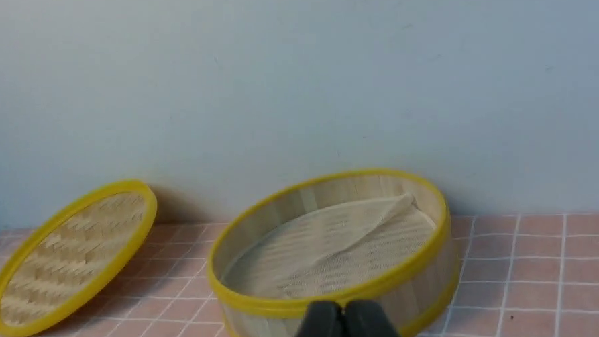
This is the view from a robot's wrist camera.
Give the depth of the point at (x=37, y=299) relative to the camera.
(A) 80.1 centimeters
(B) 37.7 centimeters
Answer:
A
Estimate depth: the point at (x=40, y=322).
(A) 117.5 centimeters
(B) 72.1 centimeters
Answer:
B
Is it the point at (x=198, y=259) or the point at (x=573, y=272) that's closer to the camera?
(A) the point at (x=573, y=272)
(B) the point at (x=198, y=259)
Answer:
A
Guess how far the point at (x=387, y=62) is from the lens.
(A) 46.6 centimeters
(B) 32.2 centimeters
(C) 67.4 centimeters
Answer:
C
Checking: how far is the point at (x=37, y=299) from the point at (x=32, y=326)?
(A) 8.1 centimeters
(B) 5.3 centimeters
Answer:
A
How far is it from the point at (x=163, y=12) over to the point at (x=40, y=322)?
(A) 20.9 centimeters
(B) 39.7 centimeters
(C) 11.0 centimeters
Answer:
B
